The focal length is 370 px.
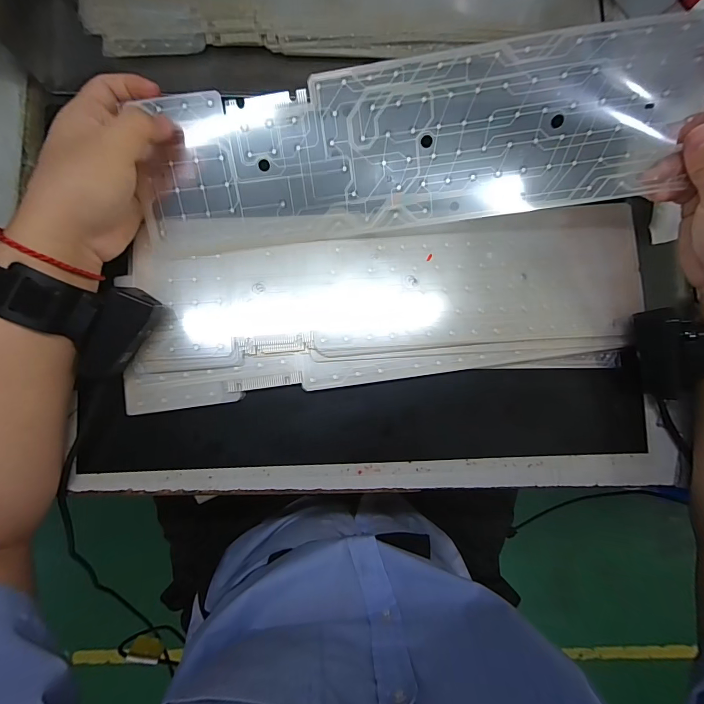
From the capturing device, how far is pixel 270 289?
303mm

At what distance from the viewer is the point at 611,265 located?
32.0 centimetres

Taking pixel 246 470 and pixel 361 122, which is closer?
pixel 361 122

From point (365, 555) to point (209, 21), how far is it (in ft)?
1.629

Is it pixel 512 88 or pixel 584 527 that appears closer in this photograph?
pixel 512 88

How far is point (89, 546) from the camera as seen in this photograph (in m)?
0.566

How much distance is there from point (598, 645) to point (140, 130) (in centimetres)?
164.6

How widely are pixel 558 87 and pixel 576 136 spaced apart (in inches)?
1.44

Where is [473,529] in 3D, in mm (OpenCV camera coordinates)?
(172, 252, 528)

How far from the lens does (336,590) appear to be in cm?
35.3

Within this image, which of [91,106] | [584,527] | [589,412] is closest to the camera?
[91,106]

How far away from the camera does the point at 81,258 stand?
0.260 metres

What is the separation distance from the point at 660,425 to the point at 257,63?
481 millimetres

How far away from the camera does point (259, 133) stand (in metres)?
0.281

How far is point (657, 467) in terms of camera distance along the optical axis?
0.325m

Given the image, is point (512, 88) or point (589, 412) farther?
point (589, 412)

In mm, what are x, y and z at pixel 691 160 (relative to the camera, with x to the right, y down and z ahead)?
(242, -136, 266)

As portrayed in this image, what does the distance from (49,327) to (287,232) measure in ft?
0.585

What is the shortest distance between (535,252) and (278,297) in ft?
0.724

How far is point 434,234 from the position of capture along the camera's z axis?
31.1 cm

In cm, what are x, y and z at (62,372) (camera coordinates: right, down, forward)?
(-20.9, 1.5, 26.8)

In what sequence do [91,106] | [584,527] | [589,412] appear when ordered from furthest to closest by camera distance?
[584,527]
[589,412]
[91,106]

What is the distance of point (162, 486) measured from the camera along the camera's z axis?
30.1 centimetres
